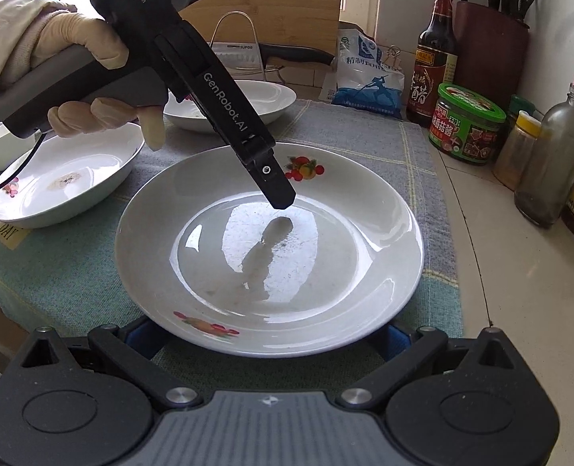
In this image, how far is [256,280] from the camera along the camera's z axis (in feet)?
0.53

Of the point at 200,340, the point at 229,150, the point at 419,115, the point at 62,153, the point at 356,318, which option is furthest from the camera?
the point at 419,115

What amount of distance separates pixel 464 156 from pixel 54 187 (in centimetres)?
47.7

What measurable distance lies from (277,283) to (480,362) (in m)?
0.11

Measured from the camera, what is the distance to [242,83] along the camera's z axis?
0.41 m

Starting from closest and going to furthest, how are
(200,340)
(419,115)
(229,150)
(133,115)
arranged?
(200,340) → (133,115) → (229,150) → (419,115)

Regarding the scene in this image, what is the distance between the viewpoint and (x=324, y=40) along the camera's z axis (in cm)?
42.6

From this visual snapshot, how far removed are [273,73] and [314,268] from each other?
0.47m

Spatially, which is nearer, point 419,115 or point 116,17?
point 116,17

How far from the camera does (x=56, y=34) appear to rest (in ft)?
0.36

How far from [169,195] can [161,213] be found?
0.02 meters

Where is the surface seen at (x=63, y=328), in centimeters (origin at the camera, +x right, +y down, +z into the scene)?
(-13.1, 5.6, 13.2)

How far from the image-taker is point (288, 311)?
0.472 ft

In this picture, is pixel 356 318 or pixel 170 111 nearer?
pixel 356 318

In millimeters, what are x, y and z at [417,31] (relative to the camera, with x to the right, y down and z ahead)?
(242, -364, 410)

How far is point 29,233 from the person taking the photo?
0.19m

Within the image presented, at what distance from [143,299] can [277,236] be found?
0.10 metres

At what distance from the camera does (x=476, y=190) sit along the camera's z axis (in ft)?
0.93

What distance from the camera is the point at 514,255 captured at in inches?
8.17

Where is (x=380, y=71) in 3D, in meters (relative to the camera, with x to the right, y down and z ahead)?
(0.152, -0.258, 0.410)

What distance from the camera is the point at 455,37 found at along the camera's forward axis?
0.33 m

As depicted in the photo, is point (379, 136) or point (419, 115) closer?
point (379, 136)

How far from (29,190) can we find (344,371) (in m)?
0.34
